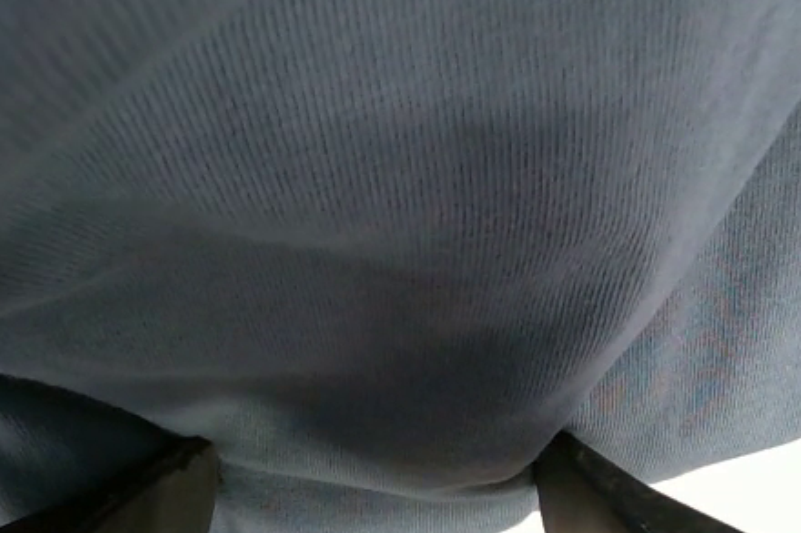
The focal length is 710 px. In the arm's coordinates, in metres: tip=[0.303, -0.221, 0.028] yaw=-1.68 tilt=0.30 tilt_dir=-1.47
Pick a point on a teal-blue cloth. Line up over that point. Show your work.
Teal-blue cloth: pixel (375, 206)
Where the gripper would land: (370, 444)
Error right in the picture: about 0.001 m
Error up in the picture: about 0.063 m
Picture right, in the arm's axes = (cos(yaw), sin(yaw)) = (cos(-1.68), sin(-1.68)) = (-0.109, -0.994)
Picture up, in the arm's axes = (-sin(yaw), cos(yaw)) = (0.994, -0.109)
Move = error right * picture right + error up * picture up = 0.001 * (-0.109, -0.994) + 0.063 * (0.994, -0.109) = (0.063, -0.008) m
Goal = tip + move = (0.303, -0.221) + (0.063, -0.008) = (0.366, -0.229) m
Distance to move = sqrt(0.063^2 + (-0.008)^2) = 0.064 m
Lined up to begin with (within 0.02 m)? 0.064 >= 0.02, so no
